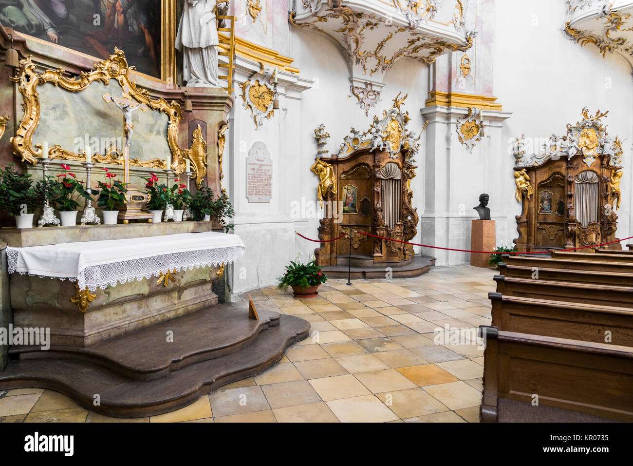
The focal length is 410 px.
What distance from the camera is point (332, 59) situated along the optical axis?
10891 millimetres

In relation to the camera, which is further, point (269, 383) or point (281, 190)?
point (281, 190)

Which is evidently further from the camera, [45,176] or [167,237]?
[167,237]

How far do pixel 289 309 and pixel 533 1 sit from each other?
539 inches

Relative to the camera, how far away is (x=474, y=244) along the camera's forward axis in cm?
1202

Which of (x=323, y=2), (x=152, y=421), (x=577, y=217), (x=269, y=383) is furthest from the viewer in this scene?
(x=577, y=217)

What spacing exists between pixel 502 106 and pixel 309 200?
781 centimetres

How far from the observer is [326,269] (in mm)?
10008

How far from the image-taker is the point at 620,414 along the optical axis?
2.61 m

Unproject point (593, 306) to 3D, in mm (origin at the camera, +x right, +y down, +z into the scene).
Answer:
(2315, 616, 3445)

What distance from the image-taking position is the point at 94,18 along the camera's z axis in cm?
555

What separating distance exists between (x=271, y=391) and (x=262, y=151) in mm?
5680

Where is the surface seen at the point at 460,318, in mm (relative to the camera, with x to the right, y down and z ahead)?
(2276, 1340, 6508)

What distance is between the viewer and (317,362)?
15.4 feet

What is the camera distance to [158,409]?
3.52 m

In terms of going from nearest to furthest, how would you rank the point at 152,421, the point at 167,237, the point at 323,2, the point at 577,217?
the point at 152,421
the point at 167,237
the point at 323,2
the point at 577,217

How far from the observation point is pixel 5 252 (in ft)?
13.4

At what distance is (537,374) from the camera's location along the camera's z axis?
2.86 m

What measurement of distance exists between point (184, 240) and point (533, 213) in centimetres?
1180

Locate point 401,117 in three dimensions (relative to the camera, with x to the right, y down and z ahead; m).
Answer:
(2.19, -2.98, 10.63)

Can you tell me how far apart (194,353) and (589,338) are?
3.69 metres

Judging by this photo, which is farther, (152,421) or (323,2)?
(323,2)
